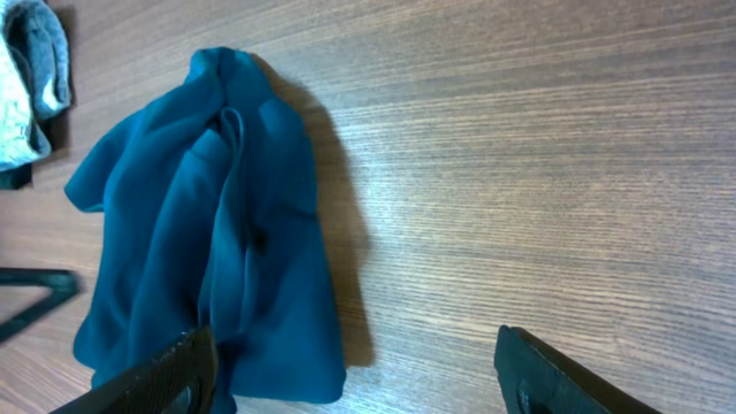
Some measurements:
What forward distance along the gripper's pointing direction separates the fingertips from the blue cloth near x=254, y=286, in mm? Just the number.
124

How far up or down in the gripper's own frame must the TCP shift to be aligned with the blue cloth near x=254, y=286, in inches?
3.0 down

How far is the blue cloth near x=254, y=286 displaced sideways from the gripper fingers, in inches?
2.8 left

